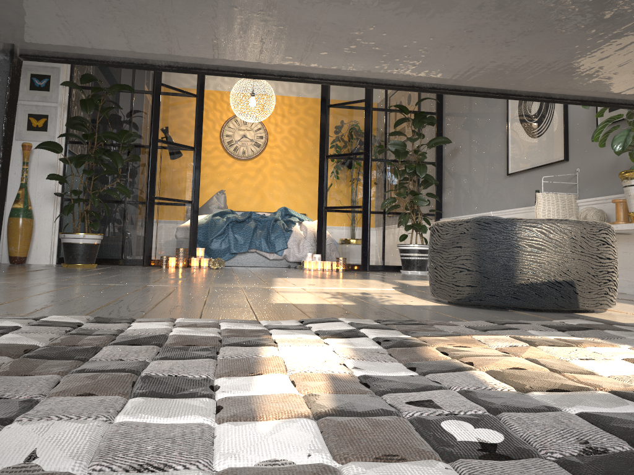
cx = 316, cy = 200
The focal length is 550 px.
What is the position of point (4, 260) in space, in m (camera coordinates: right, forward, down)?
(-2.94, 5.16, 0.57)

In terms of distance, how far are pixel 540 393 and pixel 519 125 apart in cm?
414

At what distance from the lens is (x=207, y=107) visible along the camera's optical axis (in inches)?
331

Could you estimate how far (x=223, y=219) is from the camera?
6.26m

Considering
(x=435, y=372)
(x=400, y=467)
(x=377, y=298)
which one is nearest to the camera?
(x=400, y=467)

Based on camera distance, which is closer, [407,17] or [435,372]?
[407,17]

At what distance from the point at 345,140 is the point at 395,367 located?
196 inches

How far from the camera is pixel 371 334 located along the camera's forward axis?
3.81 ft

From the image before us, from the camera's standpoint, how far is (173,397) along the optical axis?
658 millimetres

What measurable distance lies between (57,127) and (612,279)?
5014mm

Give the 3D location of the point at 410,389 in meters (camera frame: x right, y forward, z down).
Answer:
(0.12, 0.72, 0.25)

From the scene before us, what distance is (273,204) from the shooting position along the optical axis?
27.7ft

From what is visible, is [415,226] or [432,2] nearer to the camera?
[432,2]

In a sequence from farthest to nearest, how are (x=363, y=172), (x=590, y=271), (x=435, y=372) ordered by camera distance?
(x=363, y=172), (x=590, y=271), (x=435, y=372)

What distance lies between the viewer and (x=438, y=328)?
1.33 meters

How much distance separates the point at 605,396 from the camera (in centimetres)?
71

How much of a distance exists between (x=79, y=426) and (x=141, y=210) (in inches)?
208

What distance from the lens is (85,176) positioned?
5.49 meters

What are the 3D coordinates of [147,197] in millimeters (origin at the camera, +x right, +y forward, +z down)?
(-1593, 5134, -23)

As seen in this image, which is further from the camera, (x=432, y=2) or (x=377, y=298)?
(x=377, y=298)

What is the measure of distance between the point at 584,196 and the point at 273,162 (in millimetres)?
5438

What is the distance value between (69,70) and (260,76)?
17.8ft

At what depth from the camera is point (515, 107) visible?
460cm
